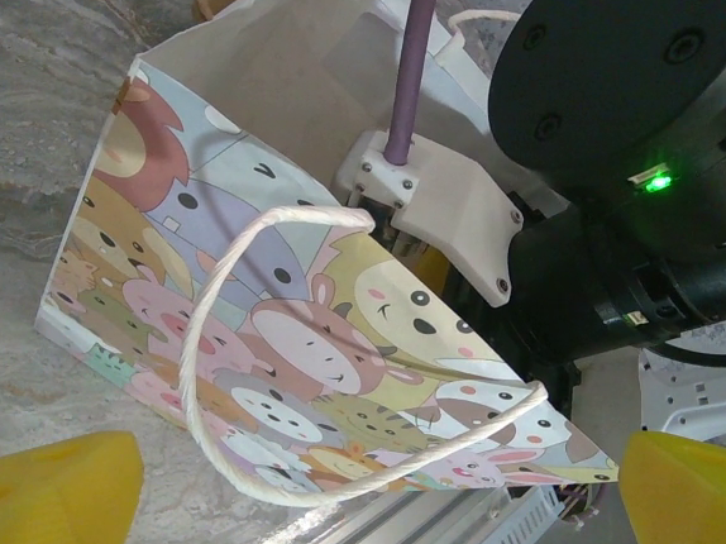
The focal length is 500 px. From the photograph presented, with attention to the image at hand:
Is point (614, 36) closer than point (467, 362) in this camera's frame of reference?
Yes

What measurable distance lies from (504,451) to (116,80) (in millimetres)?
402

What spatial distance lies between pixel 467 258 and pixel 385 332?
0.141 feet

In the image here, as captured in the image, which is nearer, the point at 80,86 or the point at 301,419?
the point at 301,419

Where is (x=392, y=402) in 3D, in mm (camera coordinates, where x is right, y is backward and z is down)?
(11, -191, 50)

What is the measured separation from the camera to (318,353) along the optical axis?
0.601 ft

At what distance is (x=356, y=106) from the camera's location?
9.72 inches

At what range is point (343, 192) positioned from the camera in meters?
0.173

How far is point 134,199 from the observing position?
0.496 feet

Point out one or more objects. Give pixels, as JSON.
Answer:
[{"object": "white rope handle", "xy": [215, 285]}]

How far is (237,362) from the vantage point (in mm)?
212

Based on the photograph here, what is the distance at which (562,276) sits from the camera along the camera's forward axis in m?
0.174

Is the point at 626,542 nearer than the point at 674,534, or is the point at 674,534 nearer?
the point at 674,534

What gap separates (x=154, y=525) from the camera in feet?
1.049

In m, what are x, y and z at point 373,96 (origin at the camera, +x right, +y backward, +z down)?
(0.005, -0.241, -0.085)

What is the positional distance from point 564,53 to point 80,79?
1.313ft

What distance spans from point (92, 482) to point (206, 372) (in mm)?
156

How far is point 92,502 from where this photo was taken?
8.1cm
